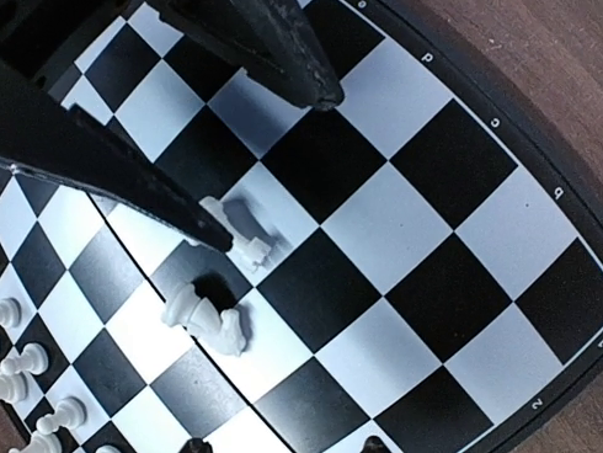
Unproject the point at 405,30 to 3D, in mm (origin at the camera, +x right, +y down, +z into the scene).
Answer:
(38, -69, 134)

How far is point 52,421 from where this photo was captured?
0.149 meters

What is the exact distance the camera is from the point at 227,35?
11.7cm

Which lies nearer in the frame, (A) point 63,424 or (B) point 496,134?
(B) point 496,134

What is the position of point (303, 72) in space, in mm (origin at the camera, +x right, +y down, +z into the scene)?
(1, -40, 103)

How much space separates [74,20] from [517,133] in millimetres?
144

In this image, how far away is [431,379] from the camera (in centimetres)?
13.1

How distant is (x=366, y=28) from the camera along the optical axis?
5.41 inches

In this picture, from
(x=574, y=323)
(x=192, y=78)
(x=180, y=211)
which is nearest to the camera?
(x=180, y=211)

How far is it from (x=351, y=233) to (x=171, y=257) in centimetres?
6.8

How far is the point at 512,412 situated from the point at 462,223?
0.229 feet

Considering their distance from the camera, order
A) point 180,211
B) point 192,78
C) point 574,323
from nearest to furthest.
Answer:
1. point 180,211
2. point 574,323
3. point 192,78

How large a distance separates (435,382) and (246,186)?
95 millimetres

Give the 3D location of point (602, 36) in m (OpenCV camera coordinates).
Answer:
(0.126, -0.079, 0.131)

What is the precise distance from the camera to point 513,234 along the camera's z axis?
0.413 ft

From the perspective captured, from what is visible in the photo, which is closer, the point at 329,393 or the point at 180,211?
the point at 180,211

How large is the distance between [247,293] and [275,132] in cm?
5.8

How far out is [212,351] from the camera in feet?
0.488

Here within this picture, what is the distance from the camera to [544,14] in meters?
0.137

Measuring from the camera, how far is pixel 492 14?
142 millimetres

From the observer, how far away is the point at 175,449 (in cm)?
15.3

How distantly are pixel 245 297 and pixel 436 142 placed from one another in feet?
0.278
